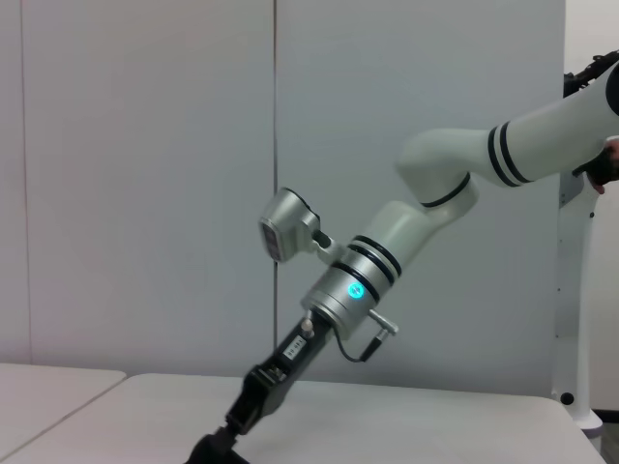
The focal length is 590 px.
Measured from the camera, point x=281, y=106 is eighty-one centimetres away.
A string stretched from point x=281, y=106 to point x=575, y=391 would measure one hundred thirty-five centimetres.
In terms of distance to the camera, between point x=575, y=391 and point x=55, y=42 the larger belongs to point x=575, y=391.
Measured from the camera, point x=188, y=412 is seventy centimetres away.
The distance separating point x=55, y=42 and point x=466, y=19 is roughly fifty-seven centimetres.
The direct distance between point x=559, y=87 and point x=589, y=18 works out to one hundred forty-seven centimetres.
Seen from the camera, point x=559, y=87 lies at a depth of seventy-five centimetres.
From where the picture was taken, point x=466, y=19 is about seventy-six centimetres away.
